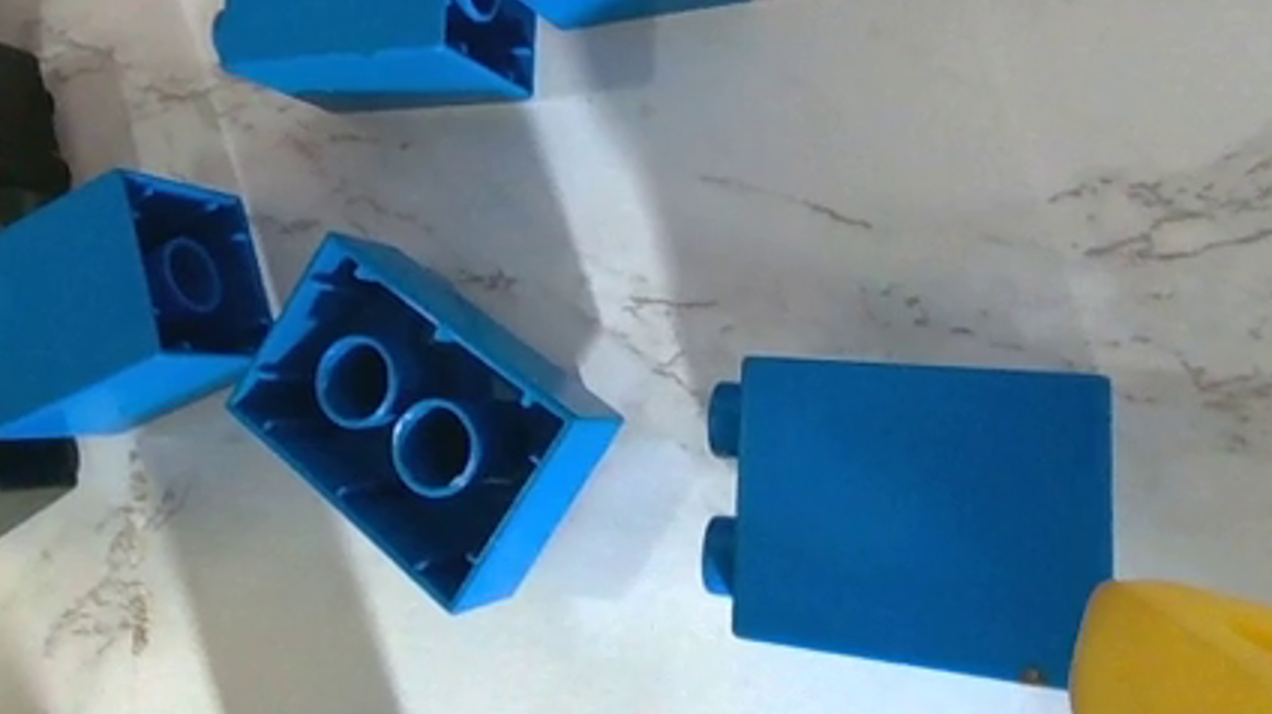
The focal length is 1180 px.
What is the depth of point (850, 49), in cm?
16.8
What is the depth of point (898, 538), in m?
0.125
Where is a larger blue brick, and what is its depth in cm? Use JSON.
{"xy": [919, 520], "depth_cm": 12.4}
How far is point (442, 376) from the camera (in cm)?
16.8
